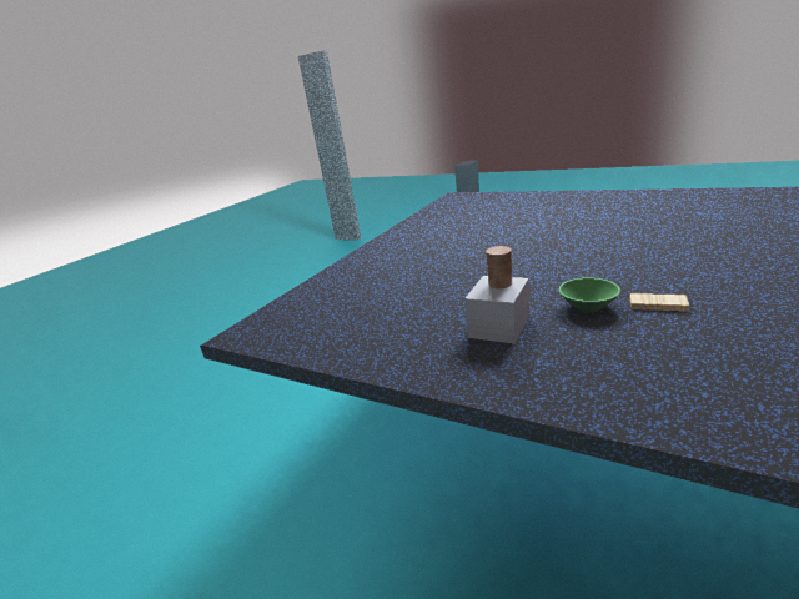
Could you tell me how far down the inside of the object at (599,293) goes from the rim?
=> around 30 millimeters
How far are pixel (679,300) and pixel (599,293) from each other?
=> around 114 millimeters
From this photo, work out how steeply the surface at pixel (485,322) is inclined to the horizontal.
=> around 90 deg
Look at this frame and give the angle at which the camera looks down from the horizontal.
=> around 25 deg
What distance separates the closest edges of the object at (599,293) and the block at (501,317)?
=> around 52 millimeters
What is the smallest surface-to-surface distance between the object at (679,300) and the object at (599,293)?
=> around 26 millimeters
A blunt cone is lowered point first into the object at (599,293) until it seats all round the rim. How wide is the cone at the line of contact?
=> around 86 millimeters
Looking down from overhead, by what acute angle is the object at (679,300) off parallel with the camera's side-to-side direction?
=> around 21 deg
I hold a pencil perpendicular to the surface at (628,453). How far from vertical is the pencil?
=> around 89 deg
